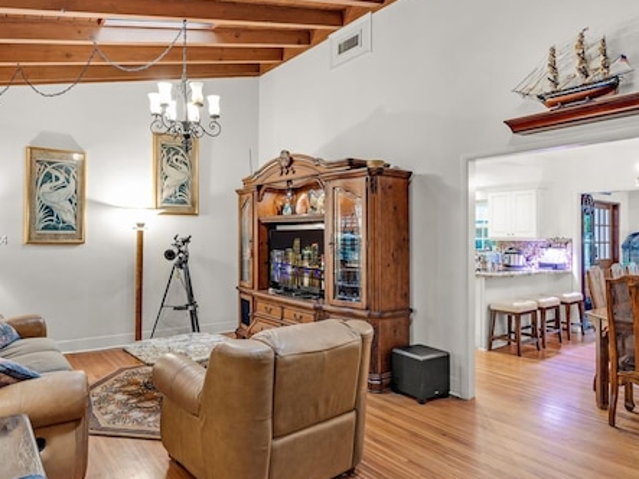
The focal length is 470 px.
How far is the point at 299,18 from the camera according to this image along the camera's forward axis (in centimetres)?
504

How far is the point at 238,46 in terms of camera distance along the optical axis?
585cm

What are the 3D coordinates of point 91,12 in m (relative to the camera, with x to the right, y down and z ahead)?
(-1.89, -1.88, 3.76)

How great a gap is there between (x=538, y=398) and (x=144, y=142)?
5.24 meters

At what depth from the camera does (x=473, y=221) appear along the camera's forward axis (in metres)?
4.30

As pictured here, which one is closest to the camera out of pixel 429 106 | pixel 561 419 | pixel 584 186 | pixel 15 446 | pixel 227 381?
pixel 15 446

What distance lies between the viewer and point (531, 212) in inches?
293

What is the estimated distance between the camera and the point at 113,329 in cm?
577

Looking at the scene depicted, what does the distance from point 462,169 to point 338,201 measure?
3.80 ft

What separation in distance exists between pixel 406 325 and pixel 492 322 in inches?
77.1

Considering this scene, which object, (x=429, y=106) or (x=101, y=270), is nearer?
(x=429, y=106)

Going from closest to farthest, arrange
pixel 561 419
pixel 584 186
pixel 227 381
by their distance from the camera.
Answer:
1. pixel 227 381
2. pixel 561 419
3. pixel 584 186

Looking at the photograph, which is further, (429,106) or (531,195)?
(531,195)

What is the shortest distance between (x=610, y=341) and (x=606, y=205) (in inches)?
215

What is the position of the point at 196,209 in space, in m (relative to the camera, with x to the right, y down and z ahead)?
(-1.70, -0.41, 6.37)

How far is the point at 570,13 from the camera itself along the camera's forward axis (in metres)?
3.54

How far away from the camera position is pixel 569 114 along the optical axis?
3419 mm

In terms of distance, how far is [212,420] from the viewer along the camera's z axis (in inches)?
91.3

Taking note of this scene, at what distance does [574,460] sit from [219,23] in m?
4.63

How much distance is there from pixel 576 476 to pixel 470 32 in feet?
11.2

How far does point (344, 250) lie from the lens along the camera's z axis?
181 inches

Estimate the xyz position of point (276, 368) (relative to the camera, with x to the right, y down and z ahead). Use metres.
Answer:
(-0.21, 0.61, 2.23)

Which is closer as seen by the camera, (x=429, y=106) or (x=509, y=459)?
(x=509, y=459)
